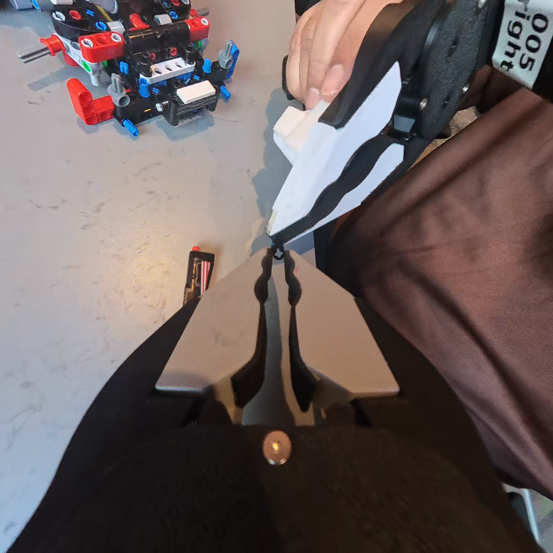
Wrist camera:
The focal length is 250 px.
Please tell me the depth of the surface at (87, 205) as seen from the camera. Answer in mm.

approximately 139 mm

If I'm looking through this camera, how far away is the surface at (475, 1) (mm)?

approximately 111 mm

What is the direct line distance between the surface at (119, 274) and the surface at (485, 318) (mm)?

approximately 246 mm

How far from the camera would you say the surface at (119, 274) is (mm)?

approximately 139 mm

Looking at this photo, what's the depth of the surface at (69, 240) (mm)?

approximately 132 mm

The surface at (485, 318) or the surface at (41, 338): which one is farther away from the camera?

the surface at (485, 318)

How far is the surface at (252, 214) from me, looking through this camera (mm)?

approximately 184 mm

